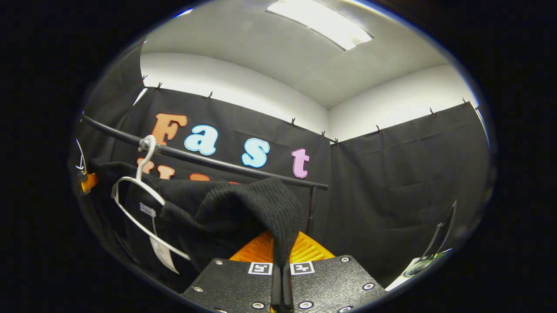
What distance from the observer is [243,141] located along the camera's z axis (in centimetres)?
103.1

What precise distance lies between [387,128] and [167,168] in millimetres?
1871

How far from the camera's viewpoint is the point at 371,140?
115.8 centimetres

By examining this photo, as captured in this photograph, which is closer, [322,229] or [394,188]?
[394,188]

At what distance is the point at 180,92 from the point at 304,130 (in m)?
1.31

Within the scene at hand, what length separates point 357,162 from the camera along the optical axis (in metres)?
1.19

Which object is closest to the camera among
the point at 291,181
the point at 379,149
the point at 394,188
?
the point at 291,181

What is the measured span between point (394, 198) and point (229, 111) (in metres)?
1.56

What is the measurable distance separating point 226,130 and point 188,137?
0.998 ft

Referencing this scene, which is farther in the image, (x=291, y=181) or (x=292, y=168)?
(x=292, y=168)

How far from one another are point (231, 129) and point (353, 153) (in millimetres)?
1169

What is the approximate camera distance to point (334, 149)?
150.7 cm

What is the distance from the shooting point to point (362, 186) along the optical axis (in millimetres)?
1043

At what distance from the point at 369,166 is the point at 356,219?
547 millimetres

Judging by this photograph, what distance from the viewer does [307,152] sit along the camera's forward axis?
130.3 centimetres

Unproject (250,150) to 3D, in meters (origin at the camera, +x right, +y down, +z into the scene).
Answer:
(-0.213, -0.077, 1.017)

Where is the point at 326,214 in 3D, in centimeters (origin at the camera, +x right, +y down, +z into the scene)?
(43.8, 57.4, 115.6)

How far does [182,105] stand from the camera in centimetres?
85.4

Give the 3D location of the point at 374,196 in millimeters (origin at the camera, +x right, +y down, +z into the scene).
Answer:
(778, 343, 908)

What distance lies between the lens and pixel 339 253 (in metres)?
0.86

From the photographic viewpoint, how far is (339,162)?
1.36 m

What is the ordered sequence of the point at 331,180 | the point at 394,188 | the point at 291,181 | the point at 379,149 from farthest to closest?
the point at 331,180
the point at 379,149
the point at 394,188
the point at 291,181
